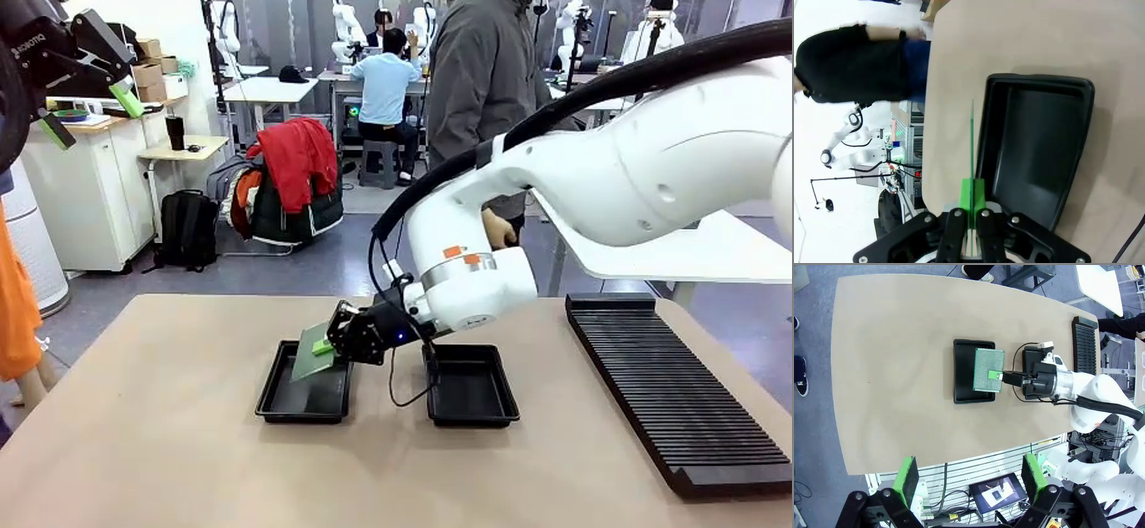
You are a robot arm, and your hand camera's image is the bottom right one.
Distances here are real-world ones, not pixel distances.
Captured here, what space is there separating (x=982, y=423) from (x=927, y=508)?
17.25 inches

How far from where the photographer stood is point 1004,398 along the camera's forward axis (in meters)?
0.68

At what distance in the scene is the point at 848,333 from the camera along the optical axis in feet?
1.47

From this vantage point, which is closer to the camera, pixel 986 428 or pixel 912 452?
pixel 912 452

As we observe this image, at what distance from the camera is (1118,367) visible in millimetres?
2693

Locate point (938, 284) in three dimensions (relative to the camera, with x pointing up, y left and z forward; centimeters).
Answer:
(34.9, 9.7, 52.8)

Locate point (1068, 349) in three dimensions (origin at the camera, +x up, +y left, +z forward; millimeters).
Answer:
(219, -439, 785)

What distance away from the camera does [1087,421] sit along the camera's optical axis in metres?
0.45

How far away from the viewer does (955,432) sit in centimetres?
62.0

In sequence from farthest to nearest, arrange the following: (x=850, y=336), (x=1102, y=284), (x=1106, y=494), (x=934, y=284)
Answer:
(x=1102, y=284) → (x=1106, y=494) → (x=934, y=284) → (x=850, y=336)

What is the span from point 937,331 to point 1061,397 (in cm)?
40.0

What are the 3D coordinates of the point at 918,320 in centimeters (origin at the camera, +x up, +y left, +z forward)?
(22.5, 14.8, 52.4)

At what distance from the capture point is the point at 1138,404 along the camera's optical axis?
130.8cm

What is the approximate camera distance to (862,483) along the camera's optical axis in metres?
1.32

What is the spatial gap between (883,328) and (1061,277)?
2360mm

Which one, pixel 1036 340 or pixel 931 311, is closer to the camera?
pixel 931 311

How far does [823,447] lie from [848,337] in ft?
3.87

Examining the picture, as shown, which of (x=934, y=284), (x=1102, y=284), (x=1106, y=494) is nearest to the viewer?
(x=934, y=284)

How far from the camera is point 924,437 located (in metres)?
0.58

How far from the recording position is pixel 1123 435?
1.49 m

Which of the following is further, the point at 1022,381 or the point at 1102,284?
the point at 1102,284

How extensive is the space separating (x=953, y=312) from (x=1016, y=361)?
0.916ft

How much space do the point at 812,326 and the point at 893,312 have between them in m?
1.10
